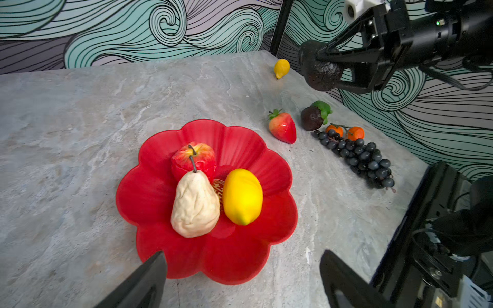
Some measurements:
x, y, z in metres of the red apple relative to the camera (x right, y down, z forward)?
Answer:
(-0.057, -0.002, 0.257)
